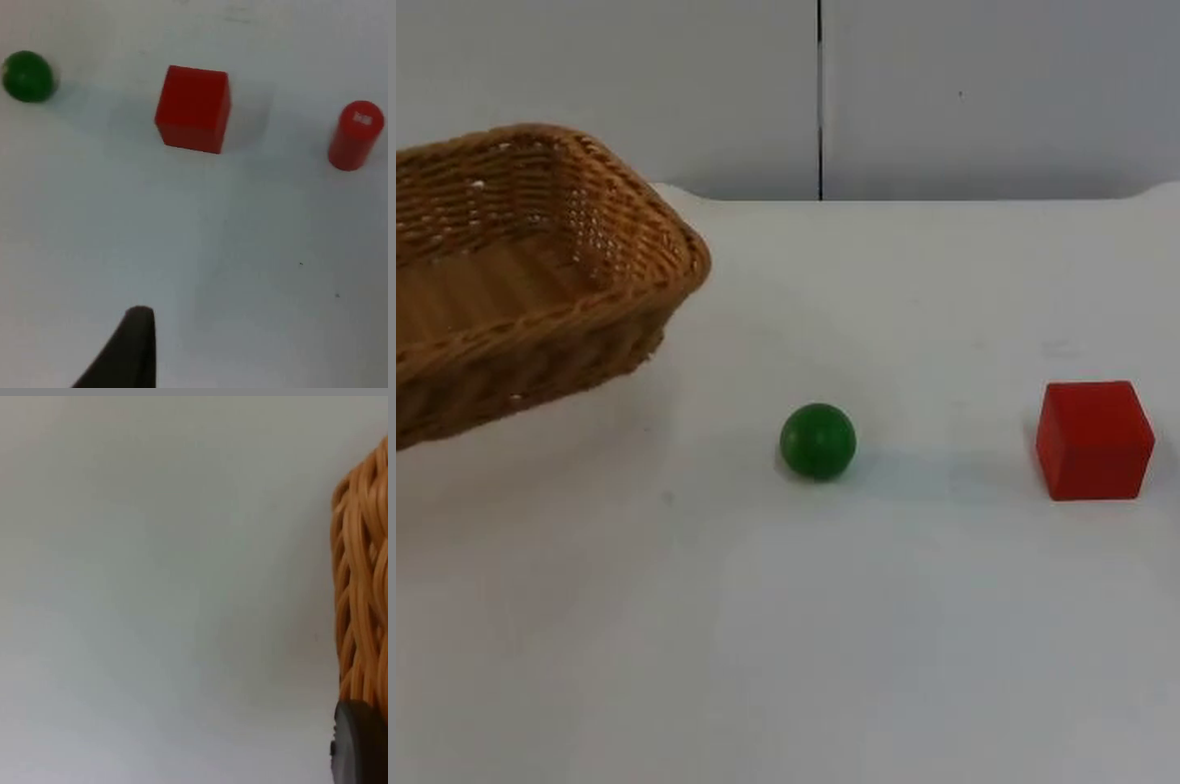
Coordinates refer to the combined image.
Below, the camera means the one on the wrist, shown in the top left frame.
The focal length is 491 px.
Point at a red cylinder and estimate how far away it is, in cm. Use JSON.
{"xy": [357, 135], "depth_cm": 33.7}
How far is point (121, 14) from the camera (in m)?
0.48
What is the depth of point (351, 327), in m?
0.35
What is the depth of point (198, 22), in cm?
46.0
